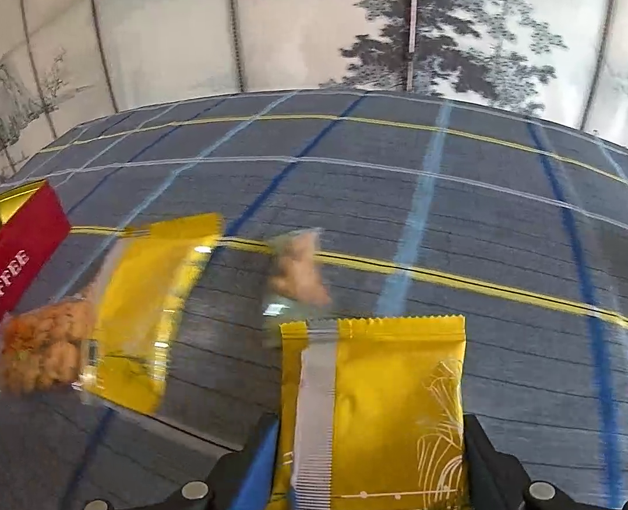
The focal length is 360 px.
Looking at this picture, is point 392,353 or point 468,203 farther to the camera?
point 468,203

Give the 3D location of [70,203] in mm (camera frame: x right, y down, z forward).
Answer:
(-251, -65, 305)

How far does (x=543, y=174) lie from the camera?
0.842 feet

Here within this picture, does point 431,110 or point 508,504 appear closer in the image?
point 508,504

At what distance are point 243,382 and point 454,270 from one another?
11.6 cm

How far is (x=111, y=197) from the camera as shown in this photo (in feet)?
0.950

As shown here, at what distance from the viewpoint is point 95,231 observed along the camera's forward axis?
0.248 meters

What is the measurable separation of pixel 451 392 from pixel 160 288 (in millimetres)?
130

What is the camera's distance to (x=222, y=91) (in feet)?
3.329

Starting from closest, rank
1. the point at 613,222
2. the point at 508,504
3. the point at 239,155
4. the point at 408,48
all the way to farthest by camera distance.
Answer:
1. the point at 508,504
2. the point at 613,222
3. the point at 239,155
4. the point at 408,48

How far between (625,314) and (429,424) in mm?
143

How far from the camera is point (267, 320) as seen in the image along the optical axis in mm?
159

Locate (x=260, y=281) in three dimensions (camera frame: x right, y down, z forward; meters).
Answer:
(-0.027, 0.013, 0.178)

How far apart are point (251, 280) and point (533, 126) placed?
380 millimetres

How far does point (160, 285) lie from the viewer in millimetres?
156

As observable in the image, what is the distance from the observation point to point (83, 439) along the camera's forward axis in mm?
118

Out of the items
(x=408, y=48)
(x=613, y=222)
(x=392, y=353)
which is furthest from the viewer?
(x=408, y=48)

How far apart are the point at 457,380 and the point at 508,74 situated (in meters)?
0.910

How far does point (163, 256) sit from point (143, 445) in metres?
0.088

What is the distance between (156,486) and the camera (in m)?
0.103

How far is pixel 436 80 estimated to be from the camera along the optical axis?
31.21 inches

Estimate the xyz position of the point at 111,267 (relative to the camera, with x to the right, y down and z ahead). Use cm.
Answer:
(-10.6, 0.1, 16.6)

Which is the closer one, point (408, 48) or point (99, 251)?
point (99, 251)
